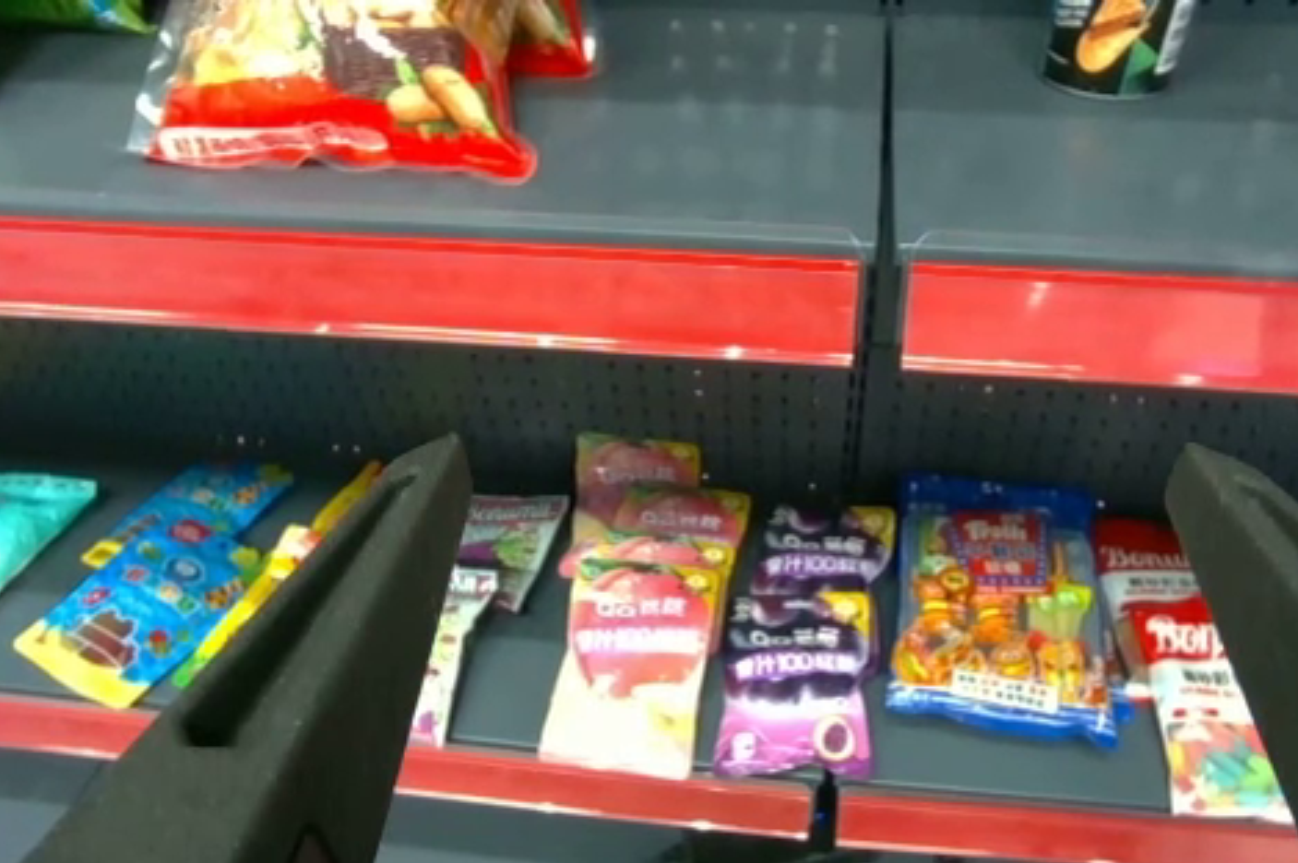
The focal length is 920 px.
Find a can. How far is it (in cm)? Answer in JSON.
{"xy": [1100, 56], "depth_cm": 44.3}
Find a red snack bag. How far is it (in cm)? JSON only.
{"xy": [355, 84], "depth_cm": 39.2}
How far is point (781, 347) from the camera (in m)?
0.356
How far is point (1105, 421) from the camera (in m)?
0.739
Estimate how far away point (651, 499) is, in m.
0.781
